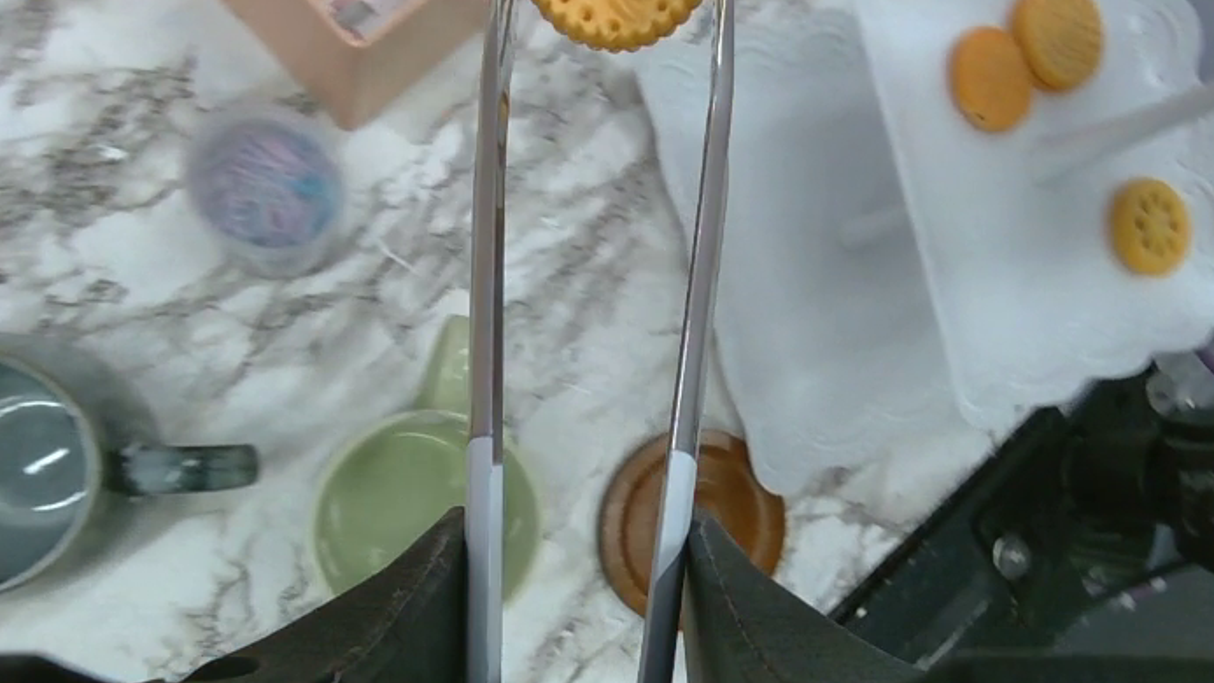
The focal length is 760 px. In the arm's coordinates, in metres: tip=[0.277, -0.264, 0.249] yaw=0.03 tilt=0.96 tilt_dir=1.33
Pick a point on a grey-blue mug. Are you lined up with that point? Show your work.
Grey-blue mug: at (18, 452)
Where the gripper would land if it went straight down: (428, 484)
Offset right in the image ≈ -0.161 m
Offset up in the image ≈ 0.016 m
Image right, in the arm's axes = (cos(yaw), sin(yaw)) = (cos(0.03), sin(0.03)) = (1.000, 0.030)
Image up, in the arm's axes = (-sin(yaw), cos(yaw)) = (-0.030, 1.000)
Move = offset right × image right + offset up × image up = -0.161 × (1.000, 0.030) + 0.016 × (-0.030, 1.000) = (-0.161, 0.011) m
Goal = tip + move = (0.277, -0.264) + (-0.161, 0.011) = (0.116, -0.253) m
Length of the move = √((-0.161)² + 0.011²) = 0.161 m
Lined up (within 0.02 m)? 0.161 ≥ 0.02, so no
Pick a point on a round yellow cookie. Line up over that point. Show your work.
Round yellow cookie: at (1148, 209)
Where the gripper would land if it went straight down: (428, 484)
Offset right in the image ≈ 0.300 m
Offset up in the image ≈ 0.124 m
Image right, in the arm's axes = (cos(yaw), sin(yaw)) = (cos(0.03), sin(0.03)) = (1.000, 0.030)
Image up, in the arm's axes = (-sin(yaw), cos(yaw)) = (-0.030, 1.000)
Move = offset right × image right + offset up × image up = 0.300 × (1.000, 0.030) + 0.124 × (-0.030, 1.000) = (0.296, 0.133) m
Goal = tip + move = (0.277, -0.264) + (0.296, 0.133) = (0.573, -0.131) m
Length of the move = √(0.296² + 0.133²) = 0.325 m
Lined up before moving (within 0.02 m)? 0.325 ≥ 0.02, so no
